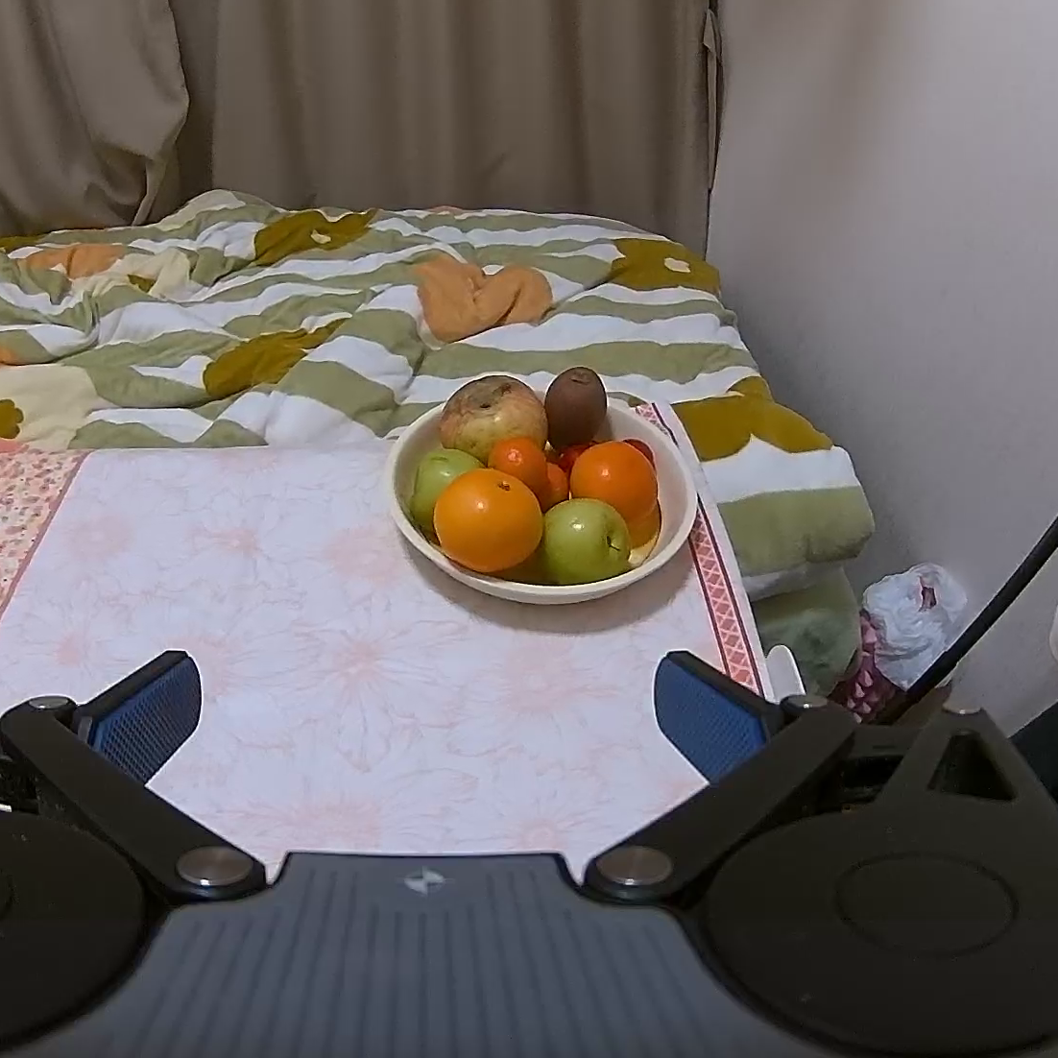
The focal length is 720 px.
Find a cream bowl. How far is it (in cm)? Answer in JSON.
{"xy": [686, 514], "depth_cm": 42.5}
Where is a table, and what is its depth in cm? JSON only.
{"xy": [317, 629], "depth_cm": 41.2}
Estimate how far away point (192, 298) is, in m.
1.193
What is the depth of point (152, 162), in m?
1.309
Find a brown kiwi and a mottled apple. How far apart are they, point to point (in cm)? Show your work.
Brown kiwi: pixel (576, 406), depth ≈ 47.4 cm
Mottled apple: pixel (494, 416), depth ≈ 45.5 cm
Difference in the image plane ≈ 5.8 cm
Depth difference = 47.4 - 45.5 = 1.9 cm
Distance = sqrt(difference in the image plane^2 + depth difference^2) = sqrt(5.8^2 + 1.9^2) = 6.1 cm
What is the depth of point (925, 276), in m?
0.708
